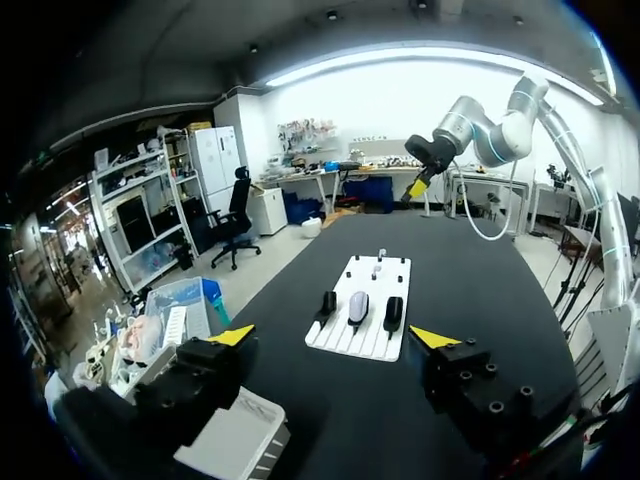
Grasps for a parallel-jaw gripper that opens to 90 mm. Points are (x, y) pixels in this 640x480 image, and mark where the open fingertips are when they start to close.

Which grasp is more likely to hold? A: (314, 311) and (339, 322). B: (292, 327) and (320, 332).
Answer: A

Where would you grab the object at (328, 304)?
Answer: [[317, 329], [341, 301]]

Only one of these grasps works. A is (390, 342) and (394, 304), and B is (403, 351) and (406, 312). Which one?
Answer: A

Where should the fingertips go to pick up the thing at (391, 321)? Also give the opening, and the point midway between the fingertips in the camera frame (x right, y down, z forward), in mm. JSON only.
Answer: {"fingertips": [[379, 320], [407, 323]], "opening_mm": 49, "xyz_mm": [99, 119, 336]}

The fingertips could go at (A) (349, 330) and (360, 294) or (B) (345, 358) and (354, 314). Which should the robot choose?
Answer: A

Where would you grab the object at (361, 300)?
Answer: [[346, 309], [371, 313]]

